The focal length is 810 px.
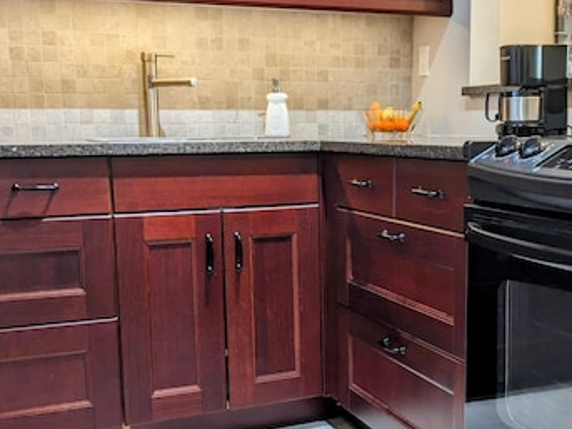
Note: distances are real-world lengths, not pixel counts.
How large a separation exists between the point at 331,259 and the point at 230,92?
777 mm

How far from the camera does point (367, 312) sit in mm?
2228

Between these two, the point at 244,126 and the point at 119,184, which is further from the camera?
the point at 244,126

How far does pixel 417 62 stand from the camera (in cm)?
301

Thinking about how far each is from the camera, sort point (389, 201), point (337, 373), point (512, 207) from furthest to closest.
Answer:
point (337, 373) > point (389, 201) > point (512, 207)

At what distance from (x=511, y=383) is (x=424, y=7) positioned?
5.17ft

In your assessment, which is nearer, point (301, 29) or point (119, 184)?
point (119, 184)

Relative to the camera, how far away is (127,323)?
227 centimetres

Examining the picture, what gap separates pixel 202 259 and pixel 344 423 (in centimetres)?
71

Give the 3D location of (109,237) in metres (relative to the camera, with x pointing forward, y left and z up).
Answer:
(2.23, 0.47, -0.06)

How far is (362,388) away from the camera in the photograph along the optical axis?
229 centimetres

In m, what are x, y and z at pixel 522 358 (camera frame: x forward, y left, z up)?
(1.51, -0.46, -0.28)

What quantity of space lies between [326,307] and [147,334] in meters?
0.54

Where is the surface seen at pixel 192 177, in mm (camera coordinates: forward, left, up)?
(2279, 256, 101)

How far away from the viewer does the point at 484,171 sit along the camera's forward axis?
5.15 feet

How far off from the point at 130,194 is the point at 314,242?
557 millimetres

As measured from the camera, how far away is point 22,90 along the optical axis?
2646 mm

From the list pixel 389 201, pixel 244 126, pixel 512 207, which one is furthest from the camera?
pixel 244 126

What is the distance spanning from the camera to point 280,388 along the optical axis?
244cm

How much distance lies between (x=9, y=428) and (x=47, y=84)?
1.08m

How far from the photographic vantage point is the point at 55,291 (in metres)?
2.21

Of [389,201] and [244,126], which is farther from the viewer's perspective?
[244,126]

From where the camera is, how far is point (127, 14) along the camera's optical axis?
273 centimetres
